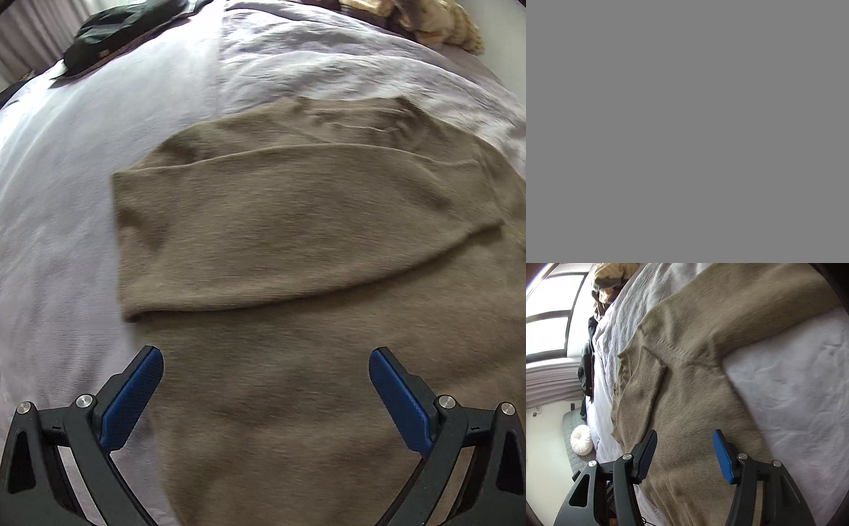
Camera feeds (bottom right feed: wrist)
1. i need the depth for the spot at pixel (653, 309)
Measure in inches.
The spot at pixel (653, 309) sits about 6.7 in away.
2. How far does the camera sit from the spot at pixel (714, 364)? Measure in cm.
12.5 cm or so.
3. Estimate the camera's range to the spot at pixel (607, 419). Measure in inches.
About 18.3 in from the camera.
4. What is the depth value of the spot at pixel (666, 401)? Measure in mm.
That's 185 mm.
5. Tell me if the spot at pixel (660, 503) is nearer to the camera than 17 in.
Yes.
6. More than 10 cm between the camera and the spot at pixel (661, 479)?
Yes.
